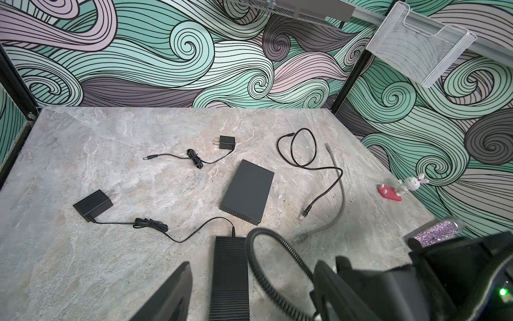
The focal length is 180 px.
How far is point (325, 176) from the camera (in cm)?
61.5
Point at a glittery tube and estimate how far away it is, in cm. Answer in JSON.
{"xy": [451, 224], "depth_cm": 54.3}
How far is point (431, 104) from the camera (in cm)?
65.3
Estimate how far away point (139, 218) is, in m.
0.355
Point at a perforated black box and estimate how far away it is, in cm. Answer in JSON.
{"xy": [244, 199], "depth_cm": 44.6}
